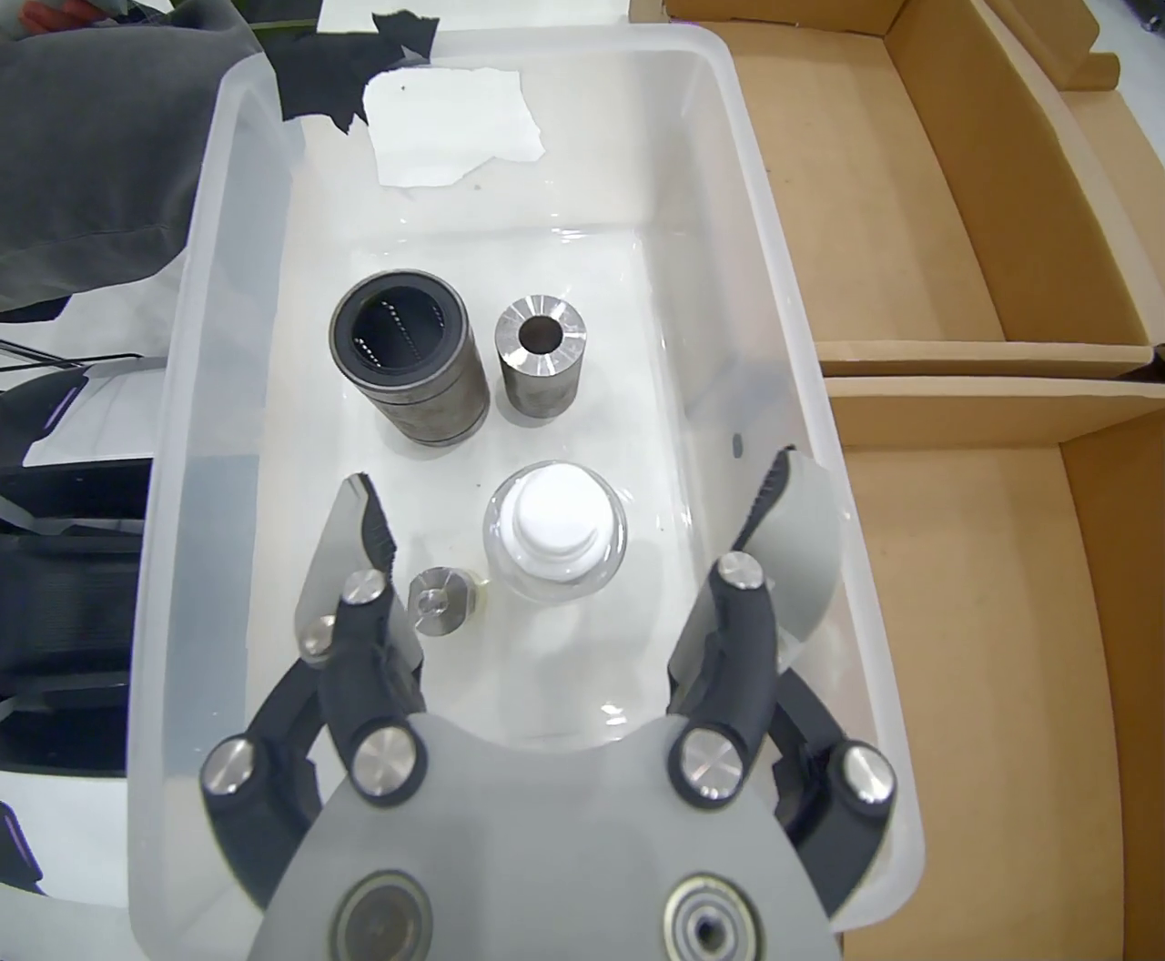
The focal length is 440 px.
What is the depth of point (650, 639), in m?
0.202
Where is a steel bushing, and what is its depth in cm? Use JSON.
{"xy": [541, 358], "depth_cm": 17.8}
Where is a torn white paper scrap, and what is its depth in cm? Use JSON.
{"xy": [450, 126], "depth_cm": 18.7}
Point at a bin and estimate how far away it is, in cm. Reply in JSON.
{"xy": [782, 300], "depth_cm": 13.5}
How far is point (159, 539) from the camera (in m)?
0.112
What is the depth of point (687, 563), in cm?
21.1
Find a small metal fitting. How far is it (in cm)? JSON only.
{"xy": [435, 602], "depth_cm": 15.6}
